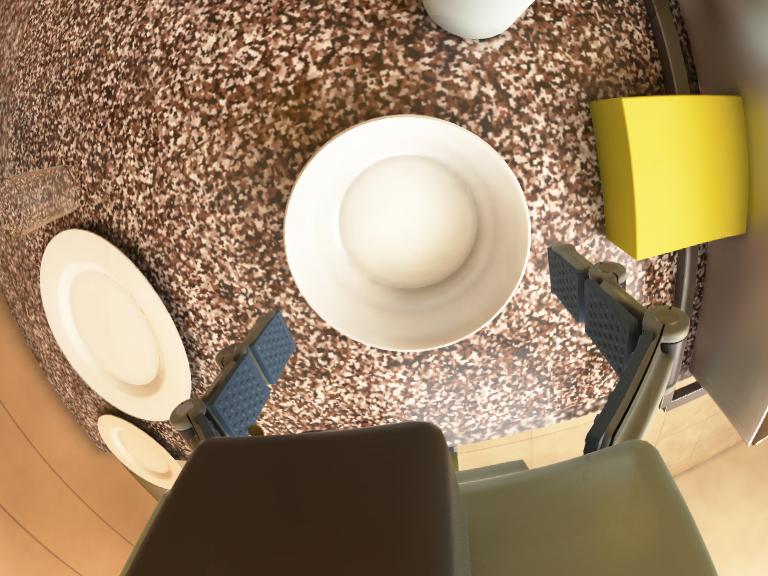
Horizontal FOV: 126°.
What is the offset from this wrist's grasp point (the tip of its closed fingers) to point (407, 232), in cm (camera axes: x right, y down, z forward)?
(0.2, -4.6, 7.7)

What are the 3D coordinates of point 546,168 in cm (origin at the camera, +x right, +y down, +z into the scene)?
(11.8, -8.7, 22.6)

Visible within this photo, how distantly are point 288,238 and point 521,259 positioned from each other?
143 mm

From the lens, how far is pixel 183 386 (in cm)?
32.6

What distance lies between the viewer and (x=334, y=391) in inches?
12.87

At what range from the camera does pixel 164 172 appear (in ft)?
0.811

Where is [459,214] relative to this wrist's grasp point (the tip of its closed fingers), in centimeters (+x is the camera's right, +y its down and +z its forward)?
(3.9, -5.8, 6.8)

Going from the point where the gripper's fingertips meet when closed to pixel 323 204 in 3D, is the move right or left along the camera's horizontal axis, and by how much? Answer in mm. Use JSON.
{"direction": "left", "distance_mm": 56}

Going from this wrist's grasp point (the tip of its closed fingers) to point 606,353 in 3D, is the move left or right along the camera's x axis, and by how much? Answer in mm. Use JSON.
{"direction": "right", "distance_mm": 66}

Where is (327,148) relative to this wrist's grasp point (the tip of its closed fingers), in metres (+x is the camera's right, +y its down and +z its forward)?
(-0.046, -0.084, 0.011)

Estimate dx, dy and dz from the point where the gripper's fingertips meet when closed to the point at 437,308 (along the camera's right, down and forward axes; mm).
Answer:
(24, 9, 82)

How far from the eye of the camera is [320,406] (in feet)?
1.107

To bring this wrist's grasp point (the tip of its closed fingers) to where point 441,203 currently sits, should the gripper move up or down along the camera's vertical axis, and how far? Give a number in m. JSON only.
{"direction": "up", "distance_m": 0.066}

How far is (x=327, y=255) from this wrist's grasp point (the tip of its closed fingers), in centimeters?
9.9

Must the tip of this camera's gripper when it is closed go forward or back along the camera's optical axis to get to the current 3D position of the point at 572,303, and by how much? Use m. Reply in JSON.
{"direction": "back", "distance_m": 0.036}

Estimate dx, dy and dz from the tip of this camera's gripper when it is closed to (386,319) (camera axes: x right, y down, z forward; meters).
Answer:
(-0.013, 0.016, 0.079)

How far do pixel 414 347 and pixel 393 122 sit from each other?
0.143 m

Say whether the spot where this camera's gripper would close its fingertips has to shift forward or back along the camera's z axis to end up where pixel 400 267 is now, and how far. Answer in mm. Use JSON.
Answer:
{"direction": "forward", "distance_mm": 89}

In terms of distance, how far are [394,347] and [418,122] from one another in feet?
0.469

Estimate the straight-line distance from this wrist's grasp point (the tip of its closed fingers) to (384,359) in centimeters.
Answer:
14.6
